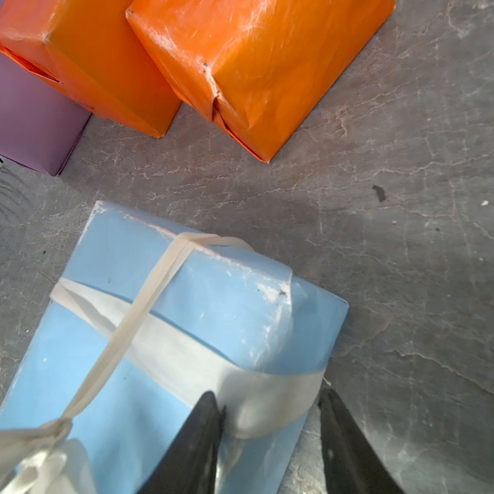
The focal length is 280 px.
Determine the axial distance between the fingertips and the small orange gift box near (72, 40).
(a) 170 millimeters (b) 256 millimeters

a

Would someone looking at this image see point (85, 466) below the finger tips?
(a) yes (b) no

a

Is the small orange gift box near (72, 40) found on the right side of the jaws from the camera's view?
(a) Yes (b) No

b

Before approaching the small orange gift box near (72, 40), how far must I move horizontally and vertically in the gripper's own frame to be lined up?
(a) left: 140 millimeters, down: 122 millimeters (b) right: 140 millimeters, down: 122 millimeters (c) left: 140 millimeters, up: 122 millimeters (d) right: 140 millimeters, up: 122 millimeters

c

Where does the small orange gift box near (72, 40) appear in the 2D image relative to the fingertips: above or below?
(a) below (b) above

b

